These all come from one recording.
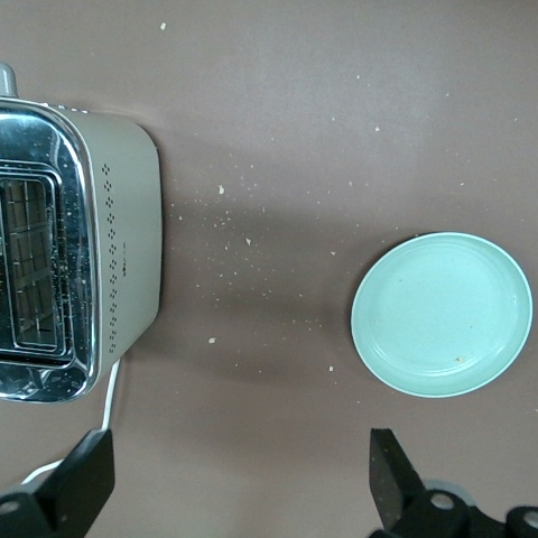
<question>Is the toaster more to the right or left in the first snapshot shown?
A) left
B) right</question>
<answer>A) left</answer>
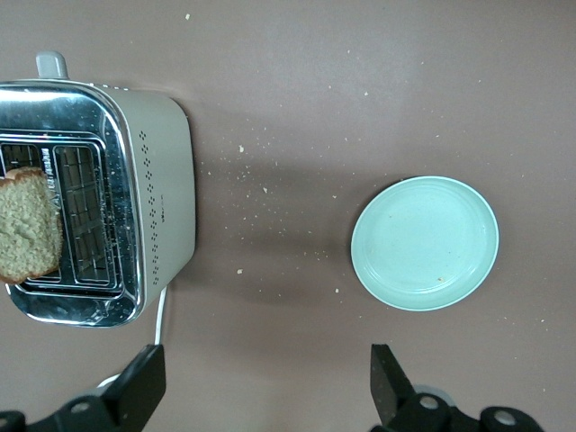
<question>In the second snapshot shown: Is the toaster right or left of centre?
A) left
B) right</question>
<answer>A) left</answer>
